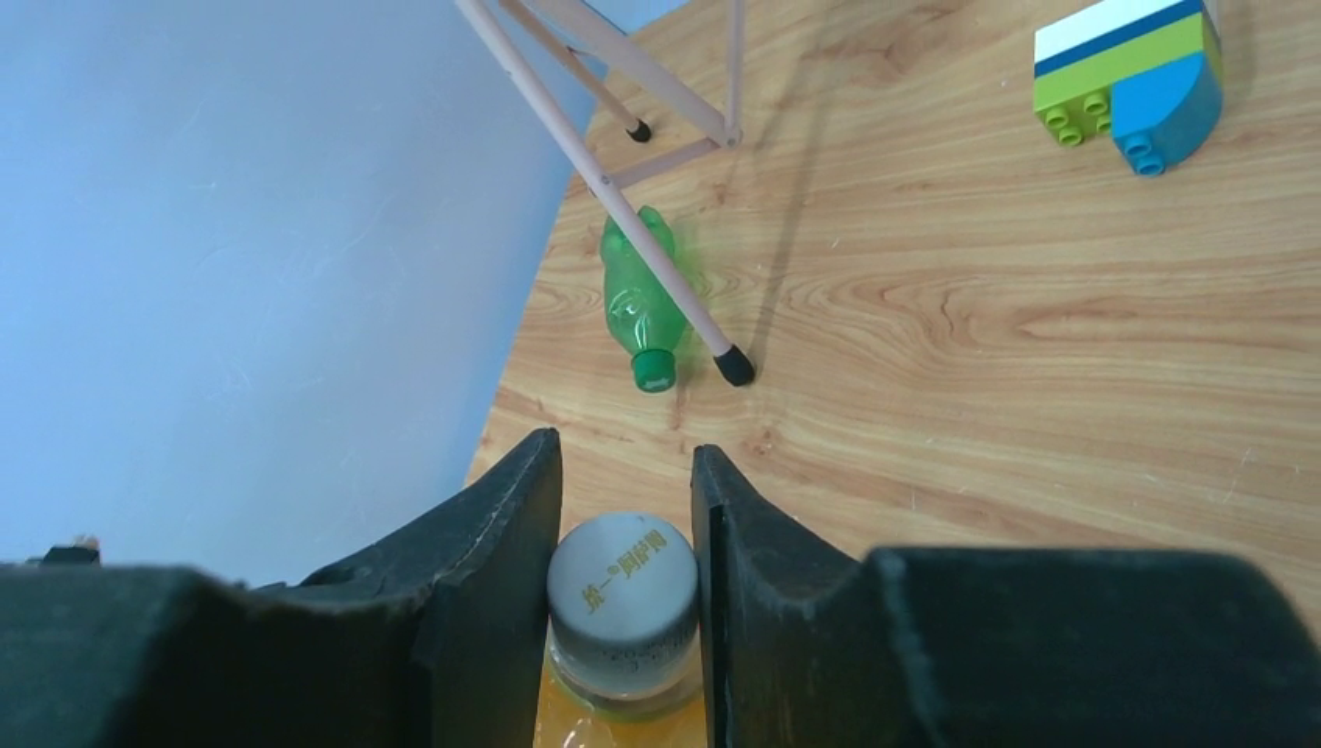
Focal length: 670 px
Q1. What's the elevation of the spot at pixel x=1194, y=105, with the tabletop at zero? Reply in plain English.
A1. Measured up from the tabletop, the spot at pixel x=1194, y=105 is at 2.3 cm.

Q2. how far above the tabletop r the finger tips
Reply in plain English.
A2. The tool tip's height over the tabletop is 22.1 cm.

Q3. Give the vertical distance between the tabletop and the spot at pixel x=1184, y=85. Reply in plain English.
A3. The spot at pixel x=1184, y=85 is 3.3 cm above the tabletop.

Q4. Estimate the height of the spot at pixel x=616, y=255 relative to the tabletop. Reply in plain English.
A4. Measured up from the tabletop, the spot at pixel x=616, y=255 is at 5.7 cm.

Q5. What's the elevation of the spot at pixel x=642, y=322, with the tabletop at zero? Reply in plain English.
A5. Relative to the tabletop, the height of the spot at pixel x=642, y=322 is 4.4 cm.

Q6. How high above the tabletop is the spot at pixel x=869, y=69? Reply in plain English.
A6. Measured up from the tabletop, the spot at pixel x=869, y=69 is at 0.0 cm.

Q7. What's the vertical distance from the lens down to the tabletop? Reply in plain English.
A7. The lens's height over the tabletop is 30.9 cm.

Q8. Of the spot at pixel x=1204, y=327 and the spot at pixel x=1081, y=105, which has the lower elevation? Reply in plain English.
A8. The one that's lower is the spot at pixel x=1204, y=327.

